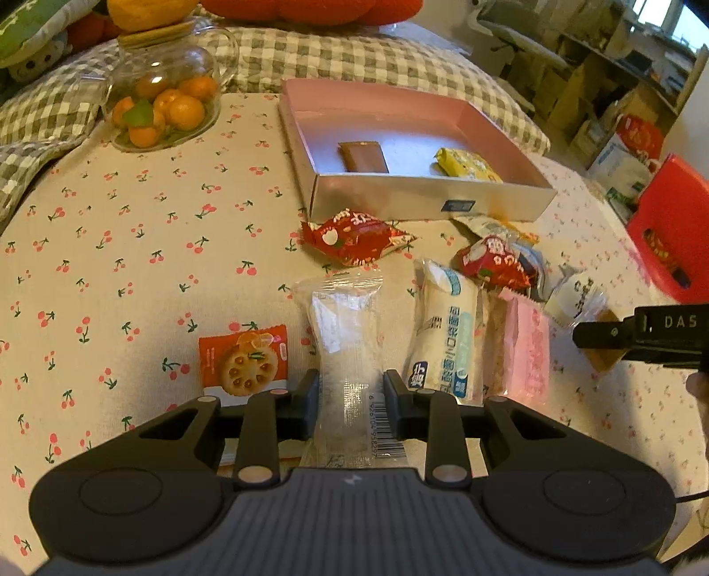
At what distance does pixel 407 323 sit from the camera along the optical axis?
0.692ft

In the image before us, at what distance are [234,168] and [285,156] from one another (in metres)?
0.051

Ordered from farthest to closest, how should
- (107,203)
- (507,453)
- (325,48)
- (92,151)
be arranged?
(325,48) > (92,151) > (107,203) > (507,453)

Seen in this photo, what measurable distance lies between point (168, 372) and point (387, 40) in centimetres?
54.0

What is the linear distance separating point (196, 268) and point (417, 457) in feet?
0.591

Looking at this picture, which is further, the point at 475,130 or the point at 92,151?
the point at 475,130

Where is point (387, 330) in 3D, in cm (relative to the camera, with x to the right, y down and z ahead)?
(2.3, 1.9, 20.5)

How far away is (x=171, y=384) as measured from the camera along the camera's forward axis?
159 mm

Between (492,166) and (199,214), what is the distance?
0.337 meters

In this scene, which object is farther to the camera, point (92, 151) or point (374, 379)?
point (92, 151)

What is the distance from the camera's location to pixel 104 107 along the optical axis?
0.712 ft

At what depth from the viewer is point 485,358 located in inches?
8.06

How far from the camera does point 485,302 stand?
23.0cm

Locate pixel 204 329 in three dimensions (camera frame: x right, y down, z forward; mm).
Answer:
(-87, 17, 182)

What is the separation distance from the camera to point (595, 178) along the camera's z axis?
1.352 m

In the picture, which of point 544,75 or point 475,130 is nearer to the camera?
point 475,130

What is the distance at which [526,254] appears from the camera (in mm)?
240

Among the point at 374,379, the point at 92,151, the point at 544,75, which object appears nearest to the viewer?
the point at 374,379

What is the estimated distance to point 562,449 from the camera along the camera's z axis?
0.059 metres

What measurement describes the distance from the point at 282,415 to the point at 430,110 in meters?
0.424

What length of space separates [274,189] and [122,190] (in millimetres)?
144

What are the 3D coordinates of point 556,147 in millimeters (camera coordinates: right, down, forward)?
(1203, -897, 1501)

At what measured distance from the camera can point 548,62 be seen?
1.253m
